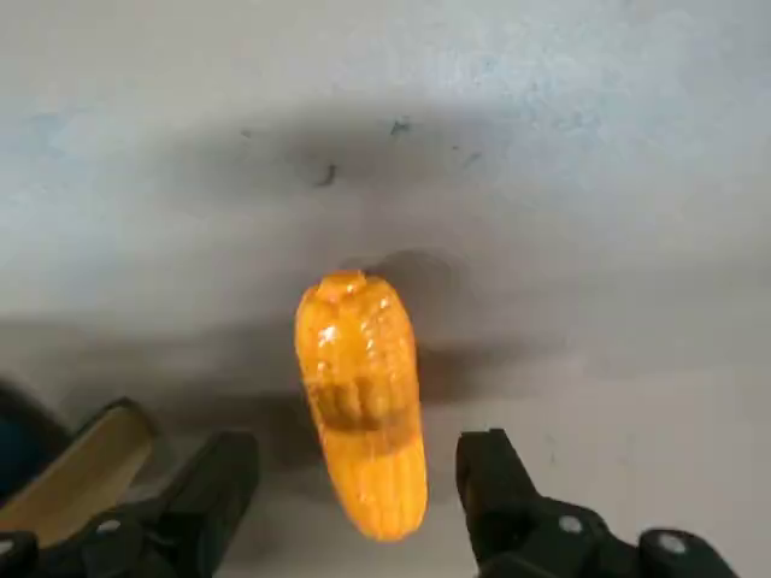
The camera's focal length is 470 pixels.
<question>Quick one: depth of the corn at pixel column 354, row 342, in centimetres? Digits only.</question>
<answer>16.7</answer>
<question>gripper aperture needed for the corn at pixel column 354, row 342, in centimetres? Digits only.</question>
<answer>4.4</answer>
